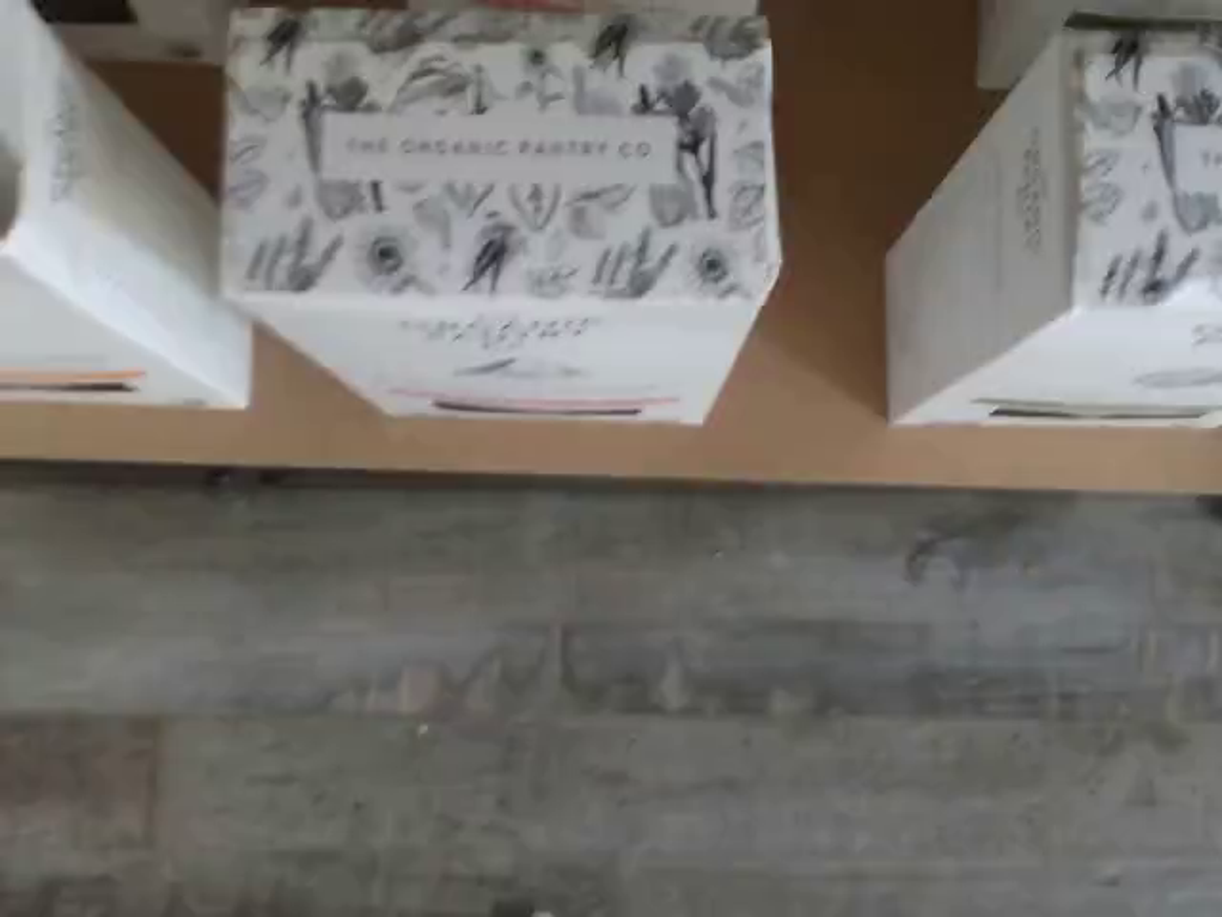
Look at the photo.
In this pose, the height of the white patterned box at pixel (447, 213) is one hundred eighty-nine millimetres.
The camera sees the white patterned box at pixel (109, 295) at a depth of three hundred seven millimetres.
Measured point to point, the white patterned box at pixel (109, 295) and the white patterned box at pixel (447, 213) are one hundred fourteen millimetres apart.
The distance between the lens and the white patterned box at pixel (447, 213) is two hundred forty-nine millimetres.
